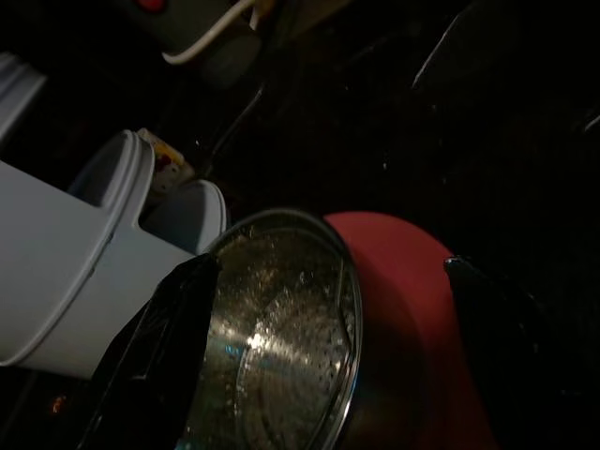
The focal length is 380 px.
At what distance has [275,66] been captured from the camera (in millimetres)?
476

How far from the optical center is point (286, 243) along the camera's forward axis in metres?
0.201

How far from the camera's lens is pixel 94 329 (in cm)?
28.4

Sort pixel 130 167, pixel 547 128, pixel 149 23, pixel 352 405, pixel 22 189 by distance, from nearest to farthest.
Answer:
pixel 352 405, pixel 547 128, pixel 22 189, pixel 130 167, pixel 149 23

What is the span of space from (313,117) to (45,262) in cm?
24.3

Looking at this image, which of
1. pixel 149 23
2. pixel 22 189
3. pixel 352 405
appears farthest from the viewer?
pixel 149 23

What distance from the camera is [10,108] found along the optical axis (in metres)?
0.297

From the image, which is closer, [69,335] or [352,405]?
[352,405]

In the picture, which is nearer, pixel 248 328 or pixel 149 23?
pixel 248 328

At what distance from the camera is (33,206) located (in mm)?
253

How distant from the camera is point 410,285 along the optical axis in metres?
0.195

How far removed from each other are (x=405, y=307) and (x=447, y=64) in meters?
0.177

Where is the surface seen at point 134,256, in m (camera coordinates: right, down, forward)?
(-0.132, 0.028, 0.296)

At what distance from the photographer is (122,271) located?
289 millimetres

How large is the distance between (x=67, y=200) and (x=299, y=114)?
0.215m

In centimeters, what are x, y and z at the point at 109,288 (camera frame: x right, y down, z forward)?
(-14.5, 5.1, 28.3)

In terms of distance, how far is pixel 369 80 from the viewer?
32.0 cm

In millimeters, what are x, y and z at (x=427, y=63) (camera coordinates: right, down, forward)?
(91, -116, 280)

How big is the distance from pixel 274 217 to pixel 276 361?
7.9cm

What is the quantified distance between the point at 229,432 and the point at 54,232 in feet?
0.581

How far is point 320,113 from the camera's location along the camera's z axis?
350mm

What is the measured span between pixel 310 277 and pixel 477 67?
17.4cm
